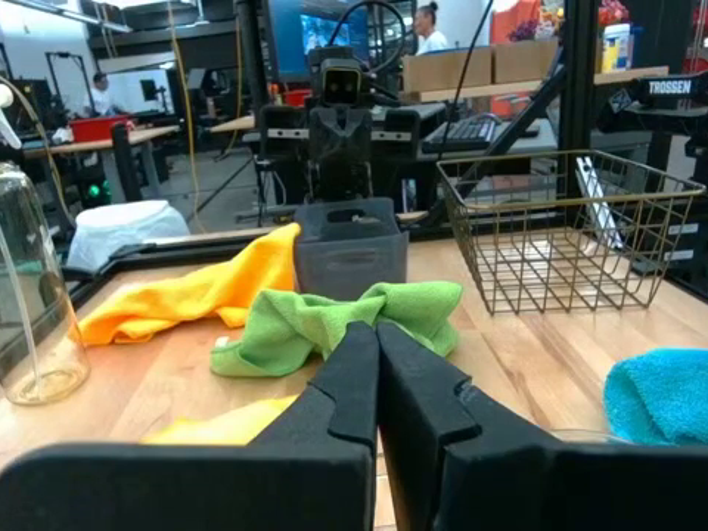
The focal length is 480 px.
Is the bright green microfiber towel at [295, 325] on the left or right of the gripper as seen in the photo? -> Left.
What is the depth gap between the gripper fingertips and the bright green microfiber towel, along the approach direction only, in centimeters? -> About 27.7 centimeters.
